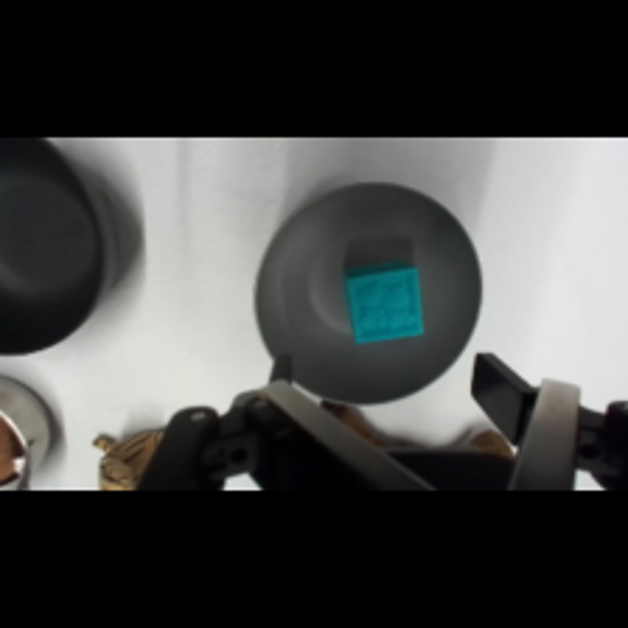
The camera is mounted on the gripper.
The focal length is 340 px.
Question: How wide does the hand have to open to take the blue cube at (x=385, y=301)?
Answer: 2.1 inches

